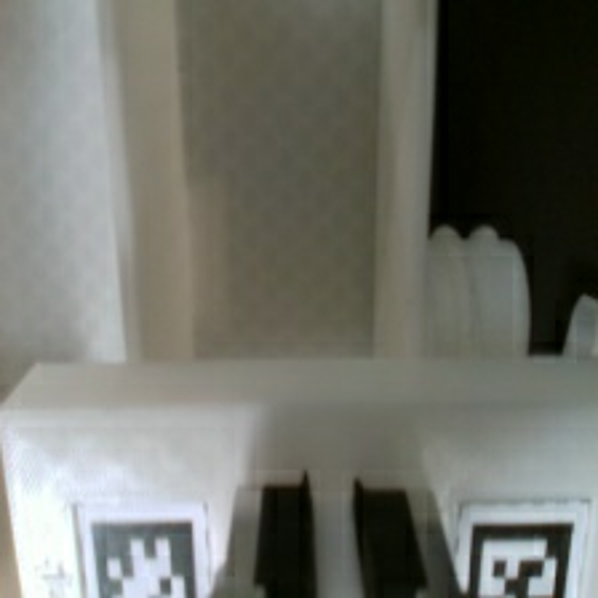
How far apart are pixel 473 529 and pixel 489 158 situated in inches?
2.87

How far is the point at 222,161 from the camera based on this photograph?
0.128 meters

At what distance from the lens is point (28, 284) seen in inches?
5.37

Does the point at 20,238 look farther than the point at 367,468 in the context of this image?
Yes

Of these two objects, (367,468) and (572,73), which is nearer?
(367,468)

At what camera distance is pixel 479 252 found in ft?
0.328

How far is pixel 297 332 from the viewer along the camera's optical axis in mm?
137

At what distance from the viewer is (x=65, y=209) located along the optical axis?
0.432 feet

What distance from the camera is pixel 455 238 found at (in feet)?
0.333

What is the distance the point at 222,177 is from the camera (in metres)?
0.129

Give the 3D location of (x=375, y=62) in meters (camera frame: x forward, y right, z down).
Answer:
(0.122, 0.021, -0.038)

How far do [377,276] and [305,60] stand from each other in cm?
4.3

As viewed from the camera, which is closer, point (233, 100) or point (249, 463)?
point (249, 463)

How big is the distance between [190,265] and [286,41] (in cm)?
4.9

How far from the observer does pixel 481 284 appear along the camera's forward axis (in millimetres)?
97

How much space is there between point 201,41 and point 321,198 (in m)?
0.043

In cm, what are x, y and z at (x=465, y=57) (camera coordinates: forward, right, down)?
(12.2, 4.7, -3.8)

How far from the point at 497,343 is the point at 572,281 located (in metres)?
0.054

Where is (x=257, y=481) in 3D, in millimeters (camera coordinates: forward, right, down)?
(74, -8, 19)

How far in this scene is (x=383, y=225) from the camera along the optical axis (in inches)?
5.09
